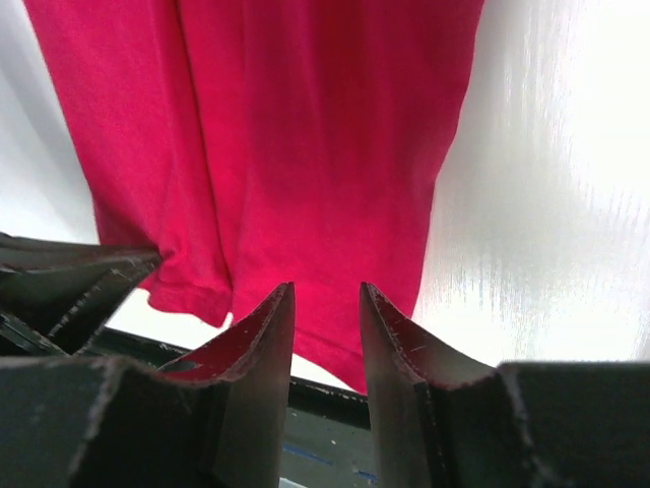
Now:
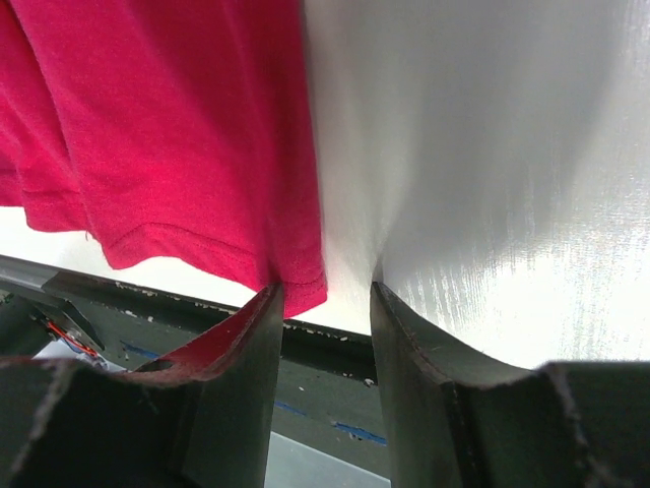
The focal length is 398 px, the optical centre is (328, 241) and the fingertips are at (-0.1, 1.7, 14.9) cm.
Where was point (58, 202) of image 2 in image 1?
[180, 291]
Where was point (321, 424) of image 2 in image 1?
[344, 472]
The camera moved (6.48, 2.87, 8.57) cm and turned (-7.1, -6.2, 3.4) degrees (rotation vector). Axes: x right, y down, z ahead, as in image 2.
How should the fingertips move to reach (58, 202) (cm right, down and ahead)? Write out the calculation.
In image 1: (180, 291)
Lens distortion: small
Without the rotation = (180, 291) rotated by (7.1, 6.2, -3.4) degrees = (230, 248)
Parallax in x = 230 - 58 = 172 px
Pixels from centre = 230 - 328 = -98 px
Depth = (focal length * move right - pixels from centre * move ahead) / parallax = (398 * 6.48 - (-98) * 8.57) / 172 = (2579.04 - (-839.86)) / 172 = 3418.9 / 172 = 19.9 cm
Right of the camera: about -13.7 cm
Down from the camera: about -1.9 cm
From the fingertips = (right, down, depth) - fingertips = (-13.7, -1.9, 19.9) - (-0.1, 1.7, 14.9) = (-13.6, -3.6, 5.0) cm
Would the fingertips close on that exact spot? no
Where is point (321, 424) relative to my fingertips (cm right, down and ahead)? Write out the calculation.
In image 1: (344, 472)
Lens distortion: small
Without the rotation = (344, 472) rotated by (7.1, 6.2, -3.4) degrees = (397, 410)
Parallax in x = 397 - 321 = 76 px
Pixels from centre = 397 - 328 = 69 px
Depth = (focal length * move right - pixels from centre * move ahead) / parallax = (398 * 6.48 - 69 * 8.57) / 76 = (2579.04 - 591.33) / 76 = 1987.71 / 76 = 26.2 cm
Right of the camera: about -0.5 cm
Down from the camera: about 12.2 cm
From the fingertips = (right, down, depth) - fingertips = (-0.5, 12.2, 26.2) - (-0.1, 1.7, 14.9) = (-0.4, 10.5, 11.3) cm
Would the fingertips close on that exact spot? no
